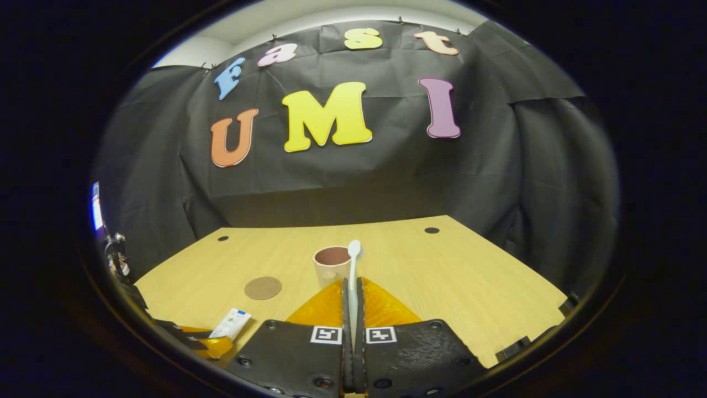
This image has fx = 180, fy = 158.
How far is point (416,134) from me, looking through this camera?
59.6 centimeters

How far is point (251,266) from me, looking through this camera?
41.3 centimeters

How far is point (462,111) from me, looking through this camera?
53.9 centimeters

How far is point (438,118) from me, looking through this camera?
55.7 centimeters

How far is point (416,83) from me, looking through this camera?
53.3 centimeters

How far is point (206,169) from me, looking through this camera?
62.5 centimeters

